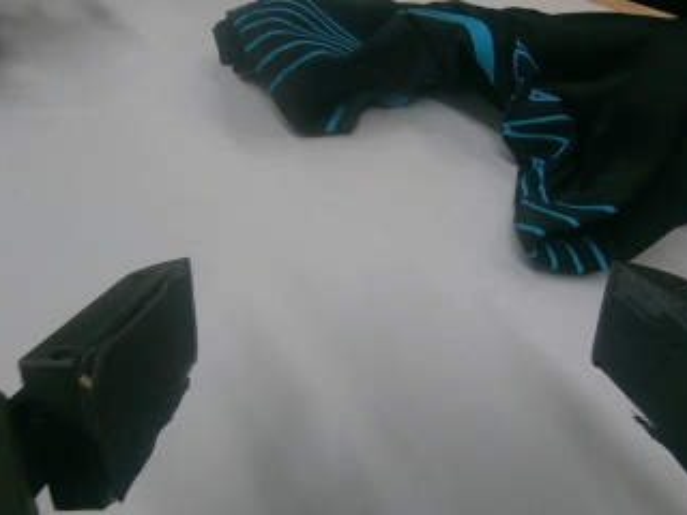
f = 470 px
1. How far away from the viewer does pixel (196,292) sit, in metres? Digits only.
0.183
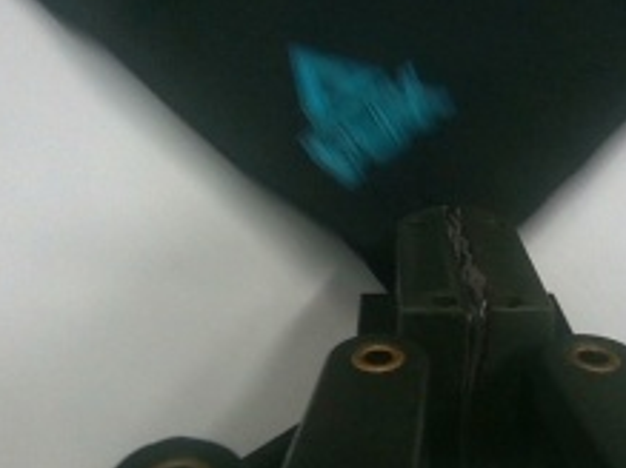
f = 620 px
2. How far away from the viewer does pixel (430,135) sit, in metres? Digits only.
0.118
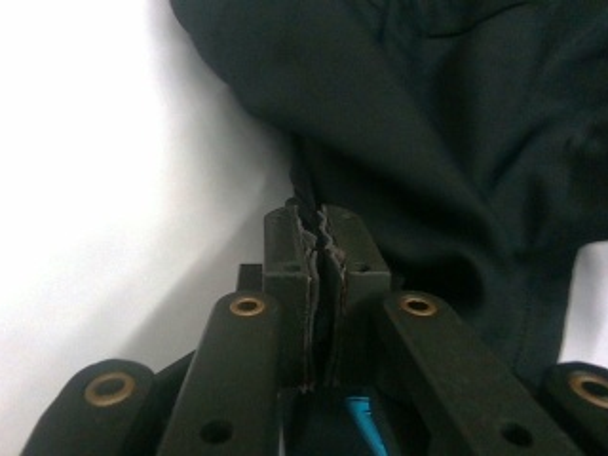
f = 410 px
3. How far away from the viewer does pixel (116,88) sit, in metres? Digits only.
0.159
